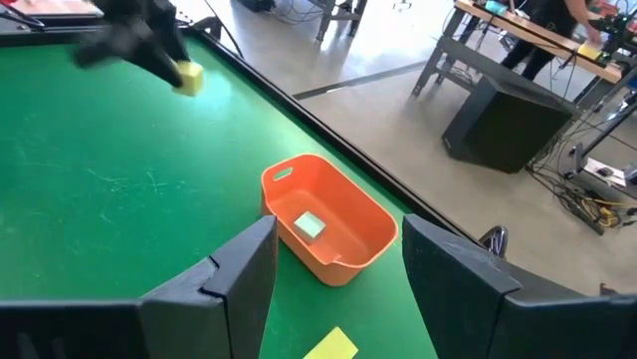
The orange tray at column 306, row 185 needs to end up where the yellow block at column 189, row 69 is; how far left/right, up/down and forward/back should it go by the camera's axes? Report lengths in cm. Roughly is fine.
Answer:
left 14 centimetres, up 14 centimetres and back 4 centimetres
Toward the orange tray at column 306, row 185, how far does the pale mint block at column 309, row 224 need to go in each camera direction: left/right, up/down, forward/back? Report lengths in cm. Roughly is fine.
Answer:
left 1 centimetre, up 4 centimetres and forward 5 centimetres
